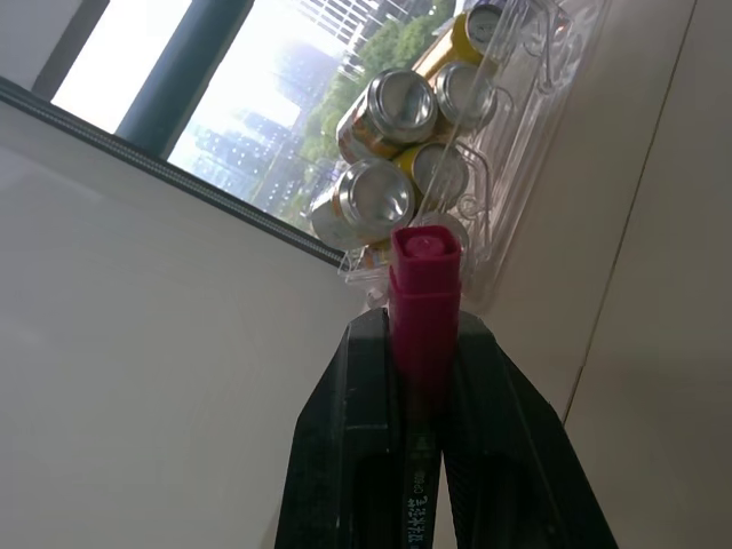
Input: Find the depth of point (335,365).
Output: 7.2 centimetres
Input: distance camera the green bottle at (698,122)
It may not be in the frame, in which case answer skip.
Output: skip
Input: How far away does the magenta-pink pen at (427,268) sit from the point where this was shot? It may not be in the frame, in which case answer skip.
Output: 6.5 centimetres
